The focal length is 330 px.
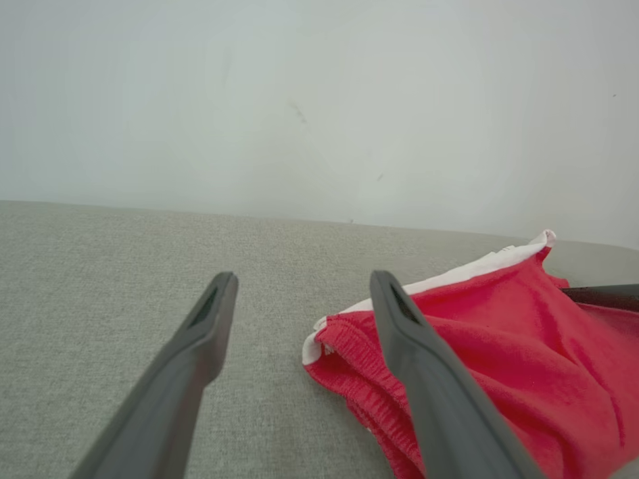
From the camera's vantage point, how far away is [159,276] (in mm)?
230

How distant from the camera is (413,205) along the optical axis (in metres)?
0.587

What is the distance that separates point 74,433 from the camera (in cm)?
13.7

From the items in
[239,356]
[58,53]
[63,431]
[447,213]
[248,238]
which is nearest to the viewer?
[63,431]

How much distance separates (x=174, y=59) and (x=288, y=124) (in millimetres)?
170

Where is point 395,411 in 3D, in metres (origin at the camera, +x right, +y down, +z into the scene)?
(0.032, 0.073, 0.145)

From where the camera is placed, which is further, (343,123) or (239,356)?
(343,123)

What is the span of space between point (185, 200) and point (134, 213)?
203 mm

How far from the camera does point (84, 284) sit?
0.212m

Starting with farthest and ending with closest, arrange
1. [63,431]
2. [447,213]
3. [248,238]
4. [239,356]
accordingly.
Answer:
[447,213]
[248,238]
[239,356]
[63,431]

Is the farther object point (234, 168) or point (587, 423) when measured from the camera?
point (234, 168)

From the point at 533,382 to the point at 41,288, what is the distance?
29.1cm

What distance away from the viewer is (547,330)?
0.229 m

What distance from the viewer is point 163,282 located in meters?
0.227

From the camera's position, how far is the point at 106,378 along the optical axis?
161mm

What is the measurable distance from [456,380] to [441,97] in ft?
1.683

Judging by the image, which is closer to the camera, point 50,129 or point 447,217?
point 50,129

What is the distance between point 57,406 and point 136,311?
6.5 centimetres

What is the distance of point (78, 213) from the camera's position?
0.289 m

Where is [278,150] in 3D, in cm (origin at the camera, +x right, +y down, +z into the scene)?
(-6.2, -13.3, 49.1)

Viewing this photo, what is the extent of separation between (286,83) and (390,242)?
0.267 m

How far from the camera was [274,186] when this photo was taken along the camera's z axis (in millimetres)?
519

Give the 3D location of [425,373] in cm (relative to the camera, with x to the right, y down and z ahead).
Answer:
(2.2, 2.8, 7.1)
